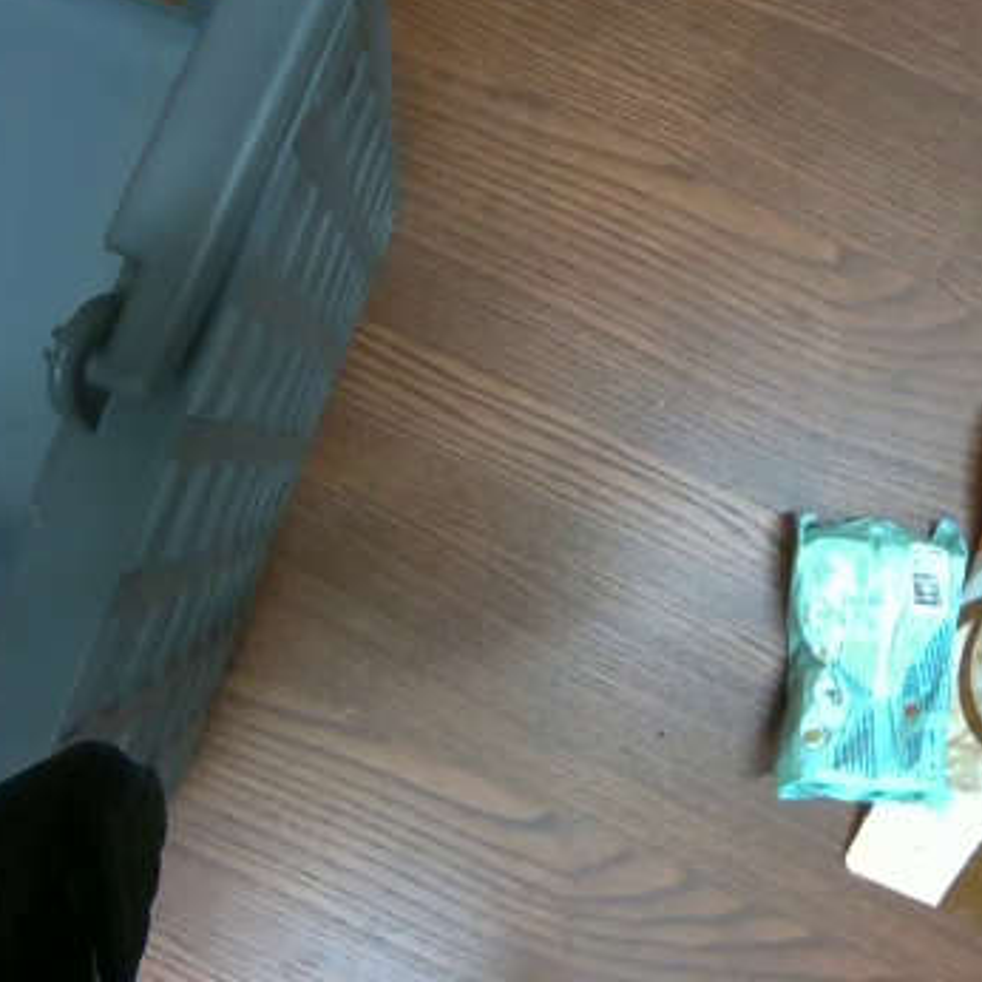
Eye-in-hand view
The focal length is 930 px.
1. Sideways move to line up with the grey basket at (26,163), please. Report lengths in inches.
Around 9.1 inches to the left.
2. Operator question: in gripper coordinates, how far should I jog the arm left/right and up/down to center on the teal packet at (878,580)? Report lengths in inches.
Move 5.0 inches to the right and 5.5 inches down.
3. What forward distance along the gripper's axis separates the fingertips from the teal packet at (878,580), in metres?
The teal packet at (878,580): 0.260 metres.
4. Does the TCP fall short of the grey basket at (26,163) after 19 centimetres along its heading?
yes
